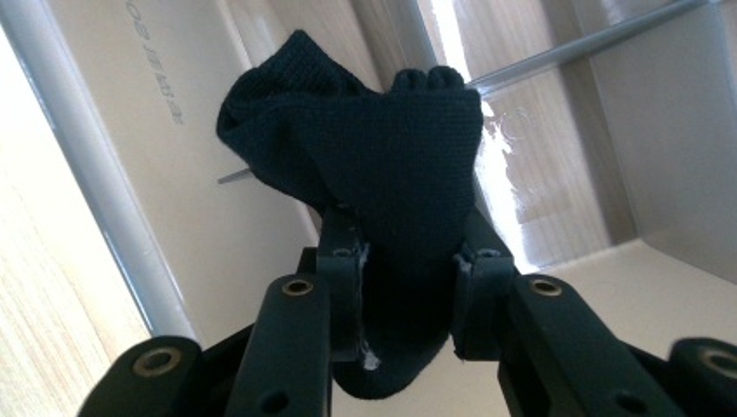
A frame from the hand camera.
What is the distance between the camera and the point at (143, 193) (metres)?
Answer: 0.146
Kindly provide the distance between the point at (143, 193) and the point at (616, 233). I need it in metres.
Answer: 0.178
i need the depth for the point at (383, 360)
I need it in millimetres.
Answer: 93
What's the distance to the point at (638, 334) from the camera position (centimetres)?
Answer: 14.2
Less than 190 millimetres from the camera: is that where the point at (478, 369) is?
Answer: Yes
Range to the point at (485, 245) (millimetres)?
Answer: 79
